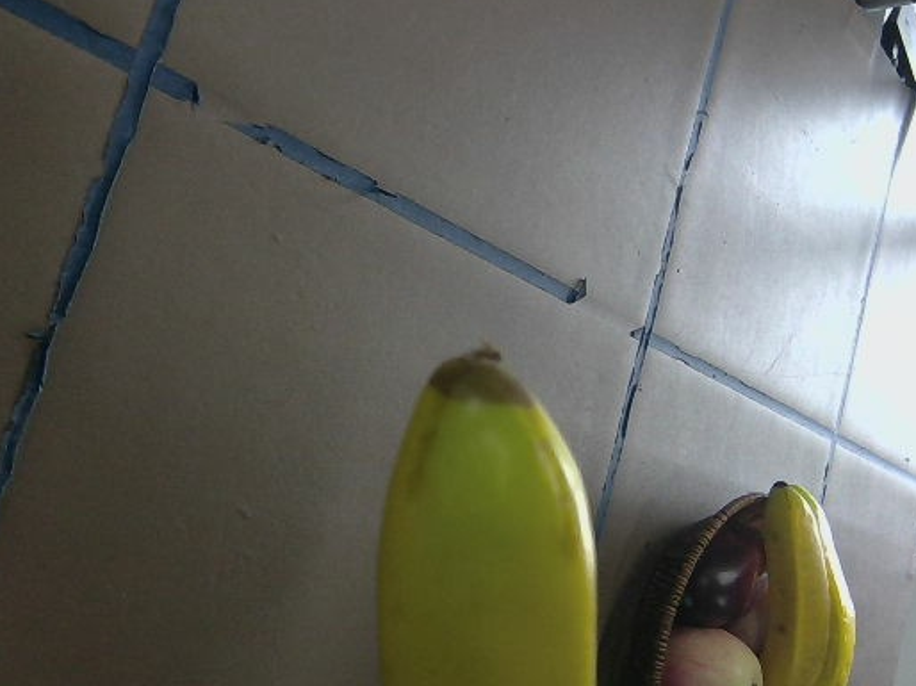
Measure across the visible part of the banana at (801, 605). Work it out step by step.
Real span ≈ 4.5 cm
Endpoints: (769, 604), (829, 606)
Span in the image = sqrt((829 - 769)^2 + (606 - 604)^2) = 60 px
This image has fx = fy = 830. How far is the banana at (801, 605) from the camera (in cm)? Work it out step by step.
Distance from the camera = focal length * real span / span in the image = 830 * 4.5 / 60 = 62.2 cm
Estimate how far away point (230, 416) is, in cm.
36.7
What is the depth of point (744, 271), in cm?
69.4
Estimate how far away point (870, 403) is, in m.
0.940
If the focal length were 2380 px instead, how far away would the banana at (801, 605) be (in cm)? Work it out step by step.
Distance from the camera = focal length * real span / span in the image = 2380 * 4.5 / 60 = 178.5 cm
